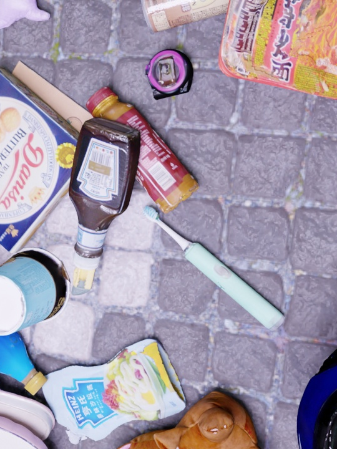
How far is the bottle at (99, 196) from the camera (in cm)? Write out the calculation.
Edge pixels: (113, 121), (87, 259)
Physical size ≈ 17.7 cm
Apparent size = √((113 − 87)² + (259 − 121)²) = 140 px
Focal length ≈ 570 px
Depth = focal length × physical size / apparent size = 570 × 17.7 / 140 = 72.1 cm
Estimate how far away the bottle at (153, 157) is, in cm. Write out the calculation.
Edge pixels: (95, 91), (183, 201)
Physical size ≈ 17.8 cm
Apparent size = √((183 − 95)² + (201 − 91)²) = 141 px
Depth = focal length × physical size / apparent size = 570 × 17.8 / 141 = 72.0 cm
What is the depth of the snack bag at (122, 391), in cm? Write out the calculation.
Edge pixels: (53, 414), (175, 371)
Physical size ≈ 17.8 cm
Apparent size = √((175 − 53)² + (414 − 371)²) = 129 px
Depth = focal length × physical size / apparent size = 570 × 17.8 / 129 = 78.7 cm
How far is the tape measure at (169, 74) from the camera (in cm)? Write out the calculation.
Edge pixels: (169, 49), (169, 97)
Physical size ≈ 6.0 cm
Apparent size = 97 − 49 = 48 px
Depth = focal length × physical size / apparent size = 570 × 6.0 / 48 = 71.2 cm
